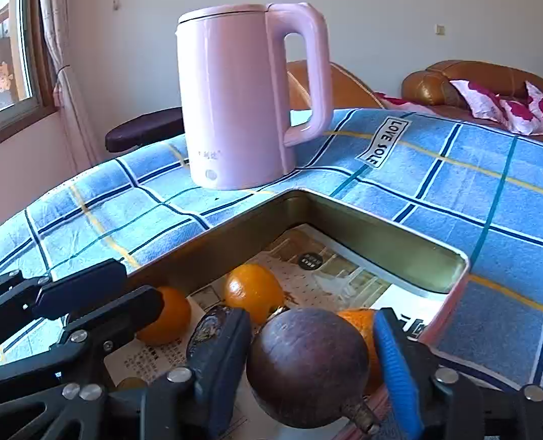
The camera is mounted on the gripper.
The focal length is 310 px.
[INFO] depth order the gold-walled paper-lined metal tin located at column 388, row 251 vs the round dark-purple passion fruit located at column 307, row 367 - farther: gold-walled paper-lined metal tin
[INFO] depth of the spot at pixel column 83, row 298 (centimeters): 14.1
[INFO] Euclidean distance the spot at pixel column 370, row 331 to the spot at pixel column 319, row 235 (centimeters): 12.5
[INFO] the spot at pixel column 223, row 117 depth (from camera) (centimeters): 33.2
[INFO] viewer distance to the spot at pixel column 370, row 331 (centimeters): 13.2
